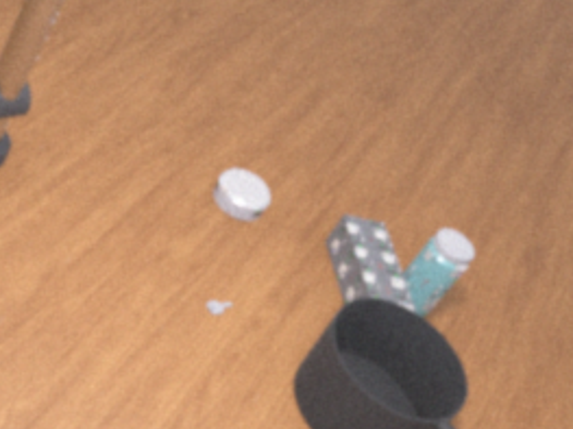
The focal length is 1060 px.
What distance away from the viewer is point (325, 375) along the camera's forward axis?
1347mm

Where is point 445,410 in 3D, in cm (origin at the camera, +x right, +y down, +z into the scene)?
(20.9, 26.0, 142.3)

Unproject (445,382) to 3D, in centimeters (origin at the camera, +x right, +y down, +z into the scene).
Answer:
(21.3, 22.6, 144.9)

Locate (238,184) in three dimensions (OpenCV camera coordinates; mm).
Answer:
(-73, -46, 1624)

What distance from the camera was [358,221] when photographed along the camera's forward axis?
165.0 centimetres

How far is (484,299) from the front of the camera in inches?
69.76

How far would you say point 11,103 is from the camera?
1380 millimetres

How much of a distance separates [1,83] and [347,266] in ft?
1.90

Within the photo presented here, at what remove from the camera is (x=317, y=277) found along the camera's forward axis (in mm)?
1609

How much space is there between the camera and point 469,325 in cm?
170.1

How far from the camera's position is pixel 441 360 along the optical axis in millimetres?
1459

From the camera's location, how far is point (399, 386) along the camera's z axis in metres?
1.51

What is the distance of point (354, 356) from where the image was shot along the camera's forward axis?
1515mm
